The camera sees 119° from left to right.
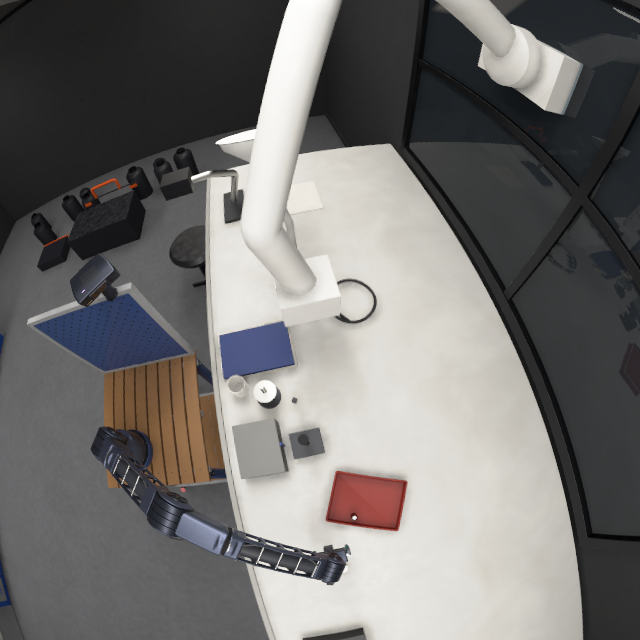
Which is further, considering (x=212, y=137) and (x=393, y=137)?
(x=212, y=137)

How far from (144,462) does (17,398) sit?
2645 millimetres

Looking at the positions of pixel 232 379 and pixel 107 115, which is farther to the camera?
pixel 107 115

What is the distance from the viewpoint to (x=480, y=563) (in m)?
0.919

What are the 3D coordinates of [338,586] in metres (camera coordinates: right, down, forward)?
(0.075, 1.085, 0.929)

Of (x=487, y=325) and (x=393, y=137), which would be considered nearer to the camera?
(x=487, y=325)

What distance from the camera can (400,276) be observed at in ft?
5.249

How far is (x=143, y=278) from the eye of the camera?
8.773ft

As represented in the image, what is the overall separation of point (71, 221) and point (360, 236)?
13.760 feet

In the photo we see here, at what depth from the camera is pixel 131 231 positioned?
2804mm

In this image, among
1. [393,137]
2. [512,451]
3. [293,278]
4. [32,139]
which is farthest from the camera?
[32,139]

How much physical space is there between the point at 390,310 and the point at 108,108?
460.4cm

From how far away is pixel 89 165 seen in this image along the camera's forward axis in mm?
3493

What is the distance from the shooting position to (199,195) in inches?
126.00

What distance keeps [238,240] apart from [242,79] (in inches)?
126.23

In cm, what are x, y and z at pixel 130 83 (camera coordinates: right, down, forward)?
(-252.6, -315.3, 270.7)

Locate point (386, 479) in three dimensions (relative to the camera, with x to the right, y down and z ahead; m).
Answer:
(0.268, 0.642, 1.112)

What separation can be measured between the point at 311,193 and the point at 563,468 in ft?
7.074

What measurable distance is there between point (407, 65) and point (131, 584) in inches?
168.34

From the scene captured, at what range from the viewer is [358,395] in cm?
131.8

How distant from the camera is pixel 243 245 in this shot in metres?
1.739

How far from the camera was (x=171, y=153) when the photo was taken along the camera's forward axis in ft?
12.357

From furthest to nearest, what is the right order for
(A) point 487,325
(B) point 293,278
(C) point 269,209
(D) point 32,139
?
(D) point 32,139 > (A) point 487,325 > (B) point 293,278 > (C) point 269,209
